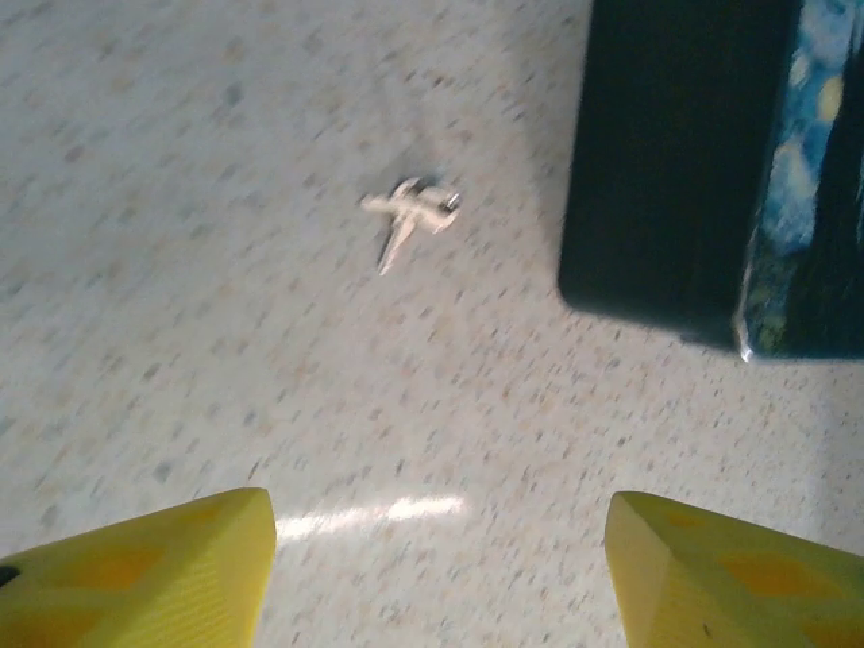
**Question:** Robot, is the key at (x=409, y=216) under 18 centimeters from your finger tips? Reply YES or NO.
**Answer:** YES.

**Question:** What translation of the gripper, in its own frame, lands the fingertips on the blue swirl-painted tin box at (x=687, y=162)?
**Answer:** Right by 6.9 centimeters, up by 4.6 centimeters, forward by 8.6 centimeters.

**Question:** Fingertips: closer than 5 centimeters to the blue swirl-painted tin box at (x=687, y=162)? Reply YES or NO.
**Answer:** NO.

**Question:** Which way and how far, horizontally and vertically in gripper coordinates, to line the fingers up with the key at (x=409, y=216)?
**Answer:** Left by 1.0 centimeters, up by 2.7 centimeters.

